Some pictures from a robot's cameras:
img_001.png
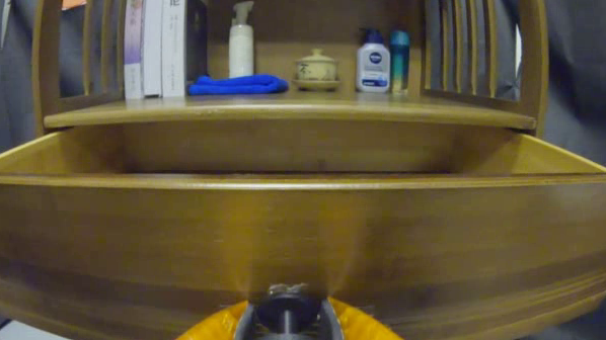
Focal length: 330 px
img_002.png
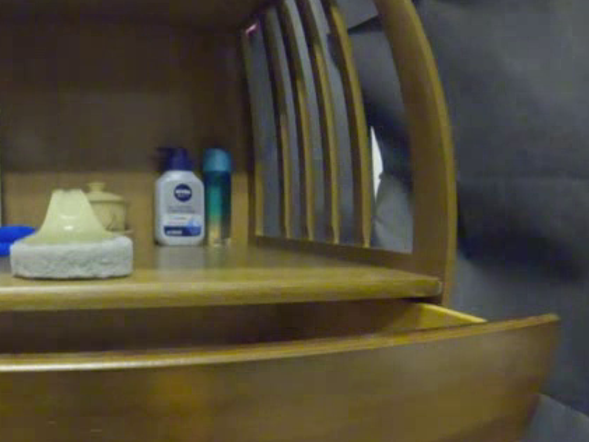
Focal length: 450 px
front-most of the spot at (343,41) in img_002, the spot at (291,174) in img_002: the spot at (343,41) in img_002
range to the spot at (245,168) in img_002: 24.5 inches
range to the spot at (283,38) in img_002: 19.8 inches
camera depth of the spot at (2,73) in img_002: 18.4 inches
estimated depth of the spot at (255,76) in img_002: 23.6 inches
